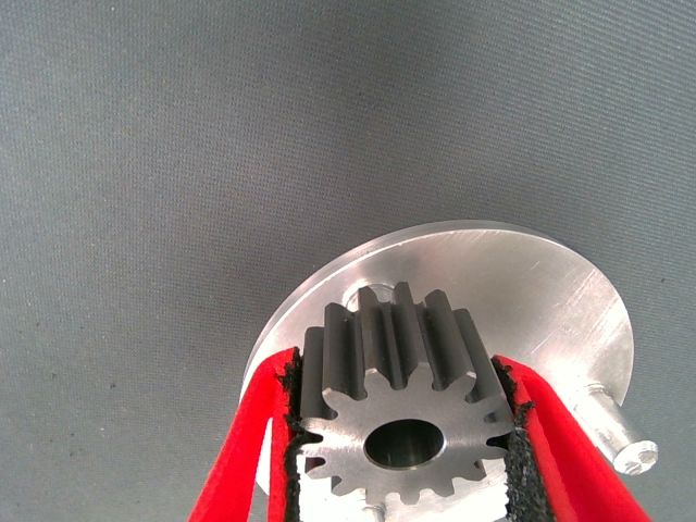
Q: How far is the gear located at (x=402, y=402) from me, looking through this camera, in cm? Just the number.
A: 7.5
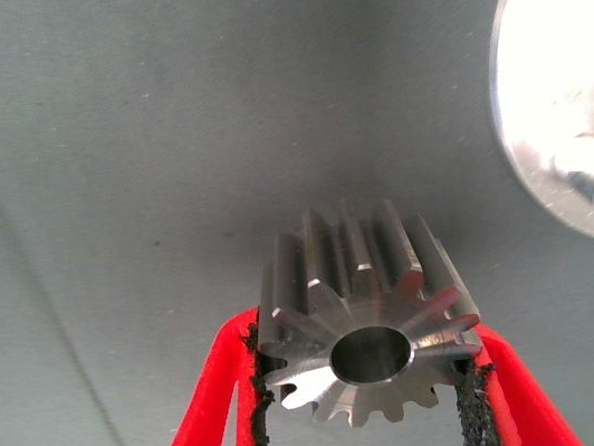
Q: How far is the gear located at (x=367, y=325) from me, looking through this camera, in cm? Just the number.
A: 7.6
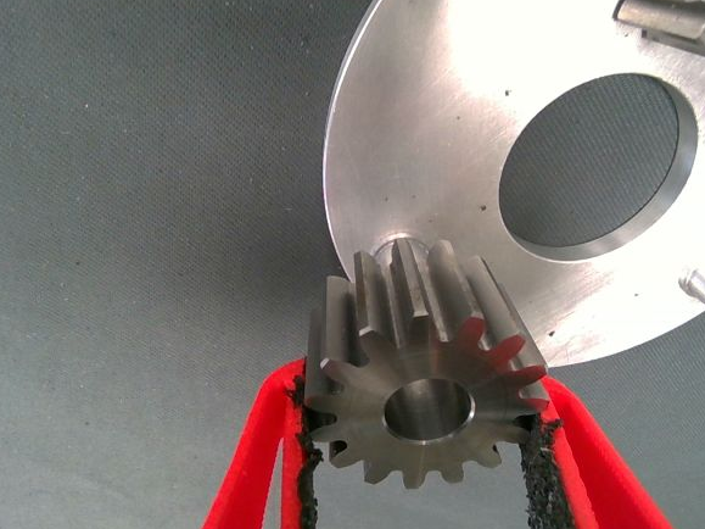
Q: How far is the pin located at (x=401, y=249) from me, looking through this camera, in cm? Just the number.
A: 9.4
